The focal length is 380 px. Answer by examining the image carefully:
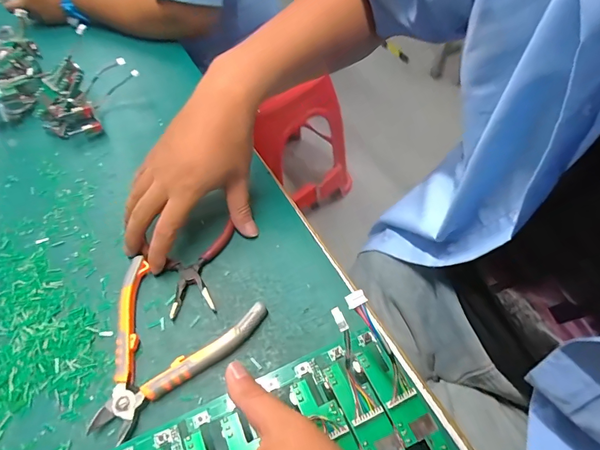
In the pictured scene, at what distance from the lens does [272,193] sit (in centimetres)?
42.2

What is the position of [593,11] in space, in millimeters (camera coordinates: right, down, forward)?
(117, -86, 157)

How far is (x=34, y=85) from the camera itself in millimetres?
503

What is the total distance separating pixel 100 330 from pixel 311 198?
34.32 inches

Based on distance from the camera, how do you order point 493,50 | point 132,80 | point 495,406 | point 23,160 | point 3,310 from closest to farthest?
point 493,50, point 3,310, point 495,406, point 23,160, point 132,80

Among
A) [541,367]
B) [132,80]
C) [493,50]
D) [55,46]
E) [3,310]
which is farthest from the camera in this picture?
[55,46]

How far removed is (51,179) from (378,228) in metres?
0.424

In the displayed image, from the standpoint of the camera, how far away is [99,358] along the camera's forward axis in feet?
1.031

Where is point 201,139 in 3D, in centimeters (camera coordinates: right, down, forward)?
(-8.4, -7.3, 31.6)

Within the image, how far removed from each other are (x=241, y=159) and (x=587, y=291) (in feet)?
0.961

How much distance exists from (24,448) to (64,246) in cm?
18.2

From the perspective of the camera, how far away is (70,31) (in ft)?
2.130

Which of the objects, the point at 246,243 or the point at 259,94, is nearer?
the point at 259,94

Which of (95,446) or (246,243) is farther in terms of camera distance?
(246,243)

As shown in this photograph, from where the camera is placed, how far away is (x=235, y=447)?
24.4 cm

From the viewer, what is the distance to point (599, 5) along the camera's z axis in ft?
0.511

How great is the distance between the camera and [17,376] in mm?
304

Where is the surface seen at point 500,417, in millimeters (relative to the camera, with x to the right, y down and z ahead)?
(193, 186, 384)

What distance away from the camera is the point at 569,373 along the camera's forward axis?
0.287 m

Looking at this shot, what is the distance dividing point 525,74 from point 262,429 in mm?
260

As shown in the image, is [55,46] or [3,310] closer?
[3,310]

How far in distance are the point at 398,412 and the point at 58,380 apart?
0.268 meters

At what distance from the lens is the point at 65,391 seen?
0.299 metres
